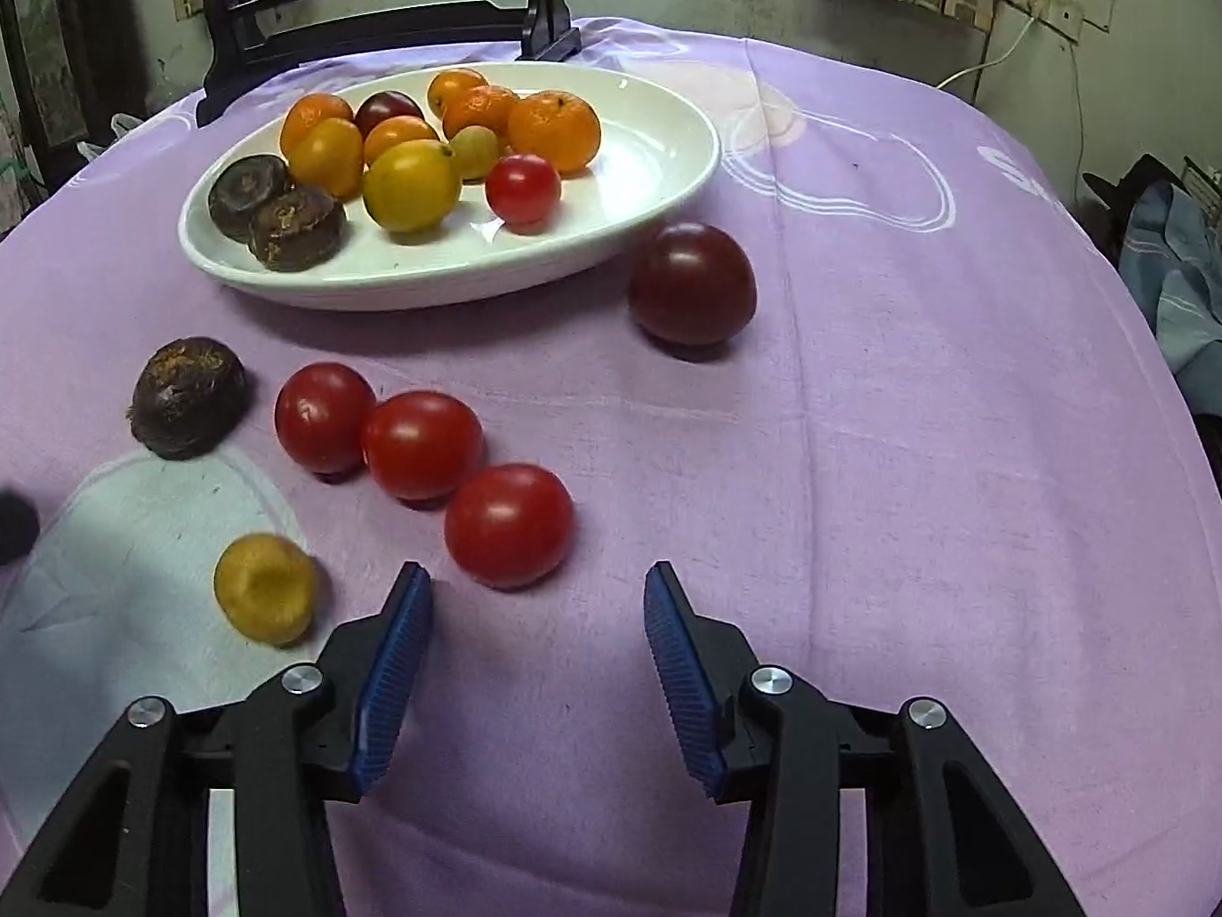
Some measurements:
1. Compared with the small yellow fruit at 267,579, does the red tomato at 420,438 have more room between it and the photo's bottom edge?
yes
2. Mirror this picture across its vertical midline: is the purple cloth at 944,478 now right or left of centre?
left
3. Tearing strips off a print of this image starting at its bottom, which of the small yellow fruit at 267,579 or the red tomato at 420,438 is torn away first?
the small yellow fruit
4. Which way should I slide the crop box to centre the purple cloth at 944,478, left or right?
right
